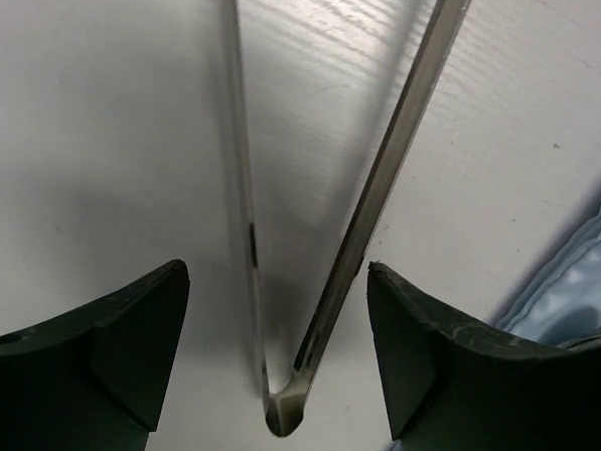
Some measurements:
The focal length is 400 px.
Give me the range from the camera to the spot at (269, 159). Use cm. 14.7
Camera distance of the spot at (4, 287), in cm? 15.5
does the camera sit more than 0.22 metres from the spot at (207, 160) no
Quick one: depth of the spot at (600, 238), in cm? 16.6
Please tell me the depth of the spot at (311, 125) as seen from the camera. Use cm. 14.4
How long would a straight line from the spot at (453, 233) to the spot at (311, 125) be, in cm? 7.7
